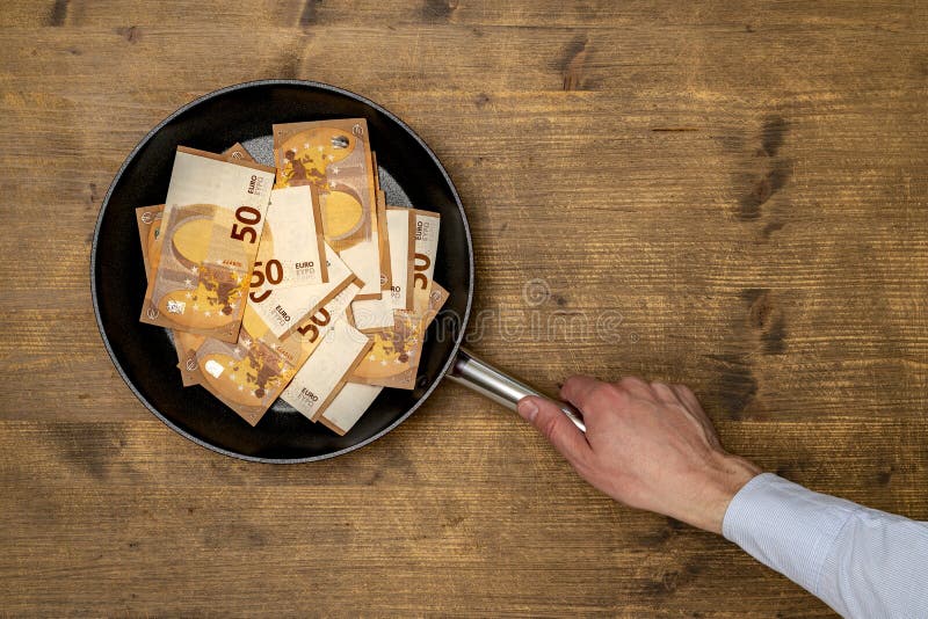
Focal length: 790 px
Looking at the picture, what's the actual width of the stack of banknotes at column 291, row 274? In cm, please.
About 22.8cm.
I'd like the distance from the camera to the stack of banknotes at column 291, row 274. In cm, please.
63.7cm or so.
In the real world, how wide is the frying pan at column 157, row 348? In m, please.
My estimate is 0.302m.
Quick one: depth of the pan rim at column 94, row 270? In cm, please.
57.4cm.
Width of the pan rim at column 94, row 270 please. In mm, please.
roughly 279mm
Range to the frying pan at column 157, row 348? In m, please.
The depth is 0.639m.
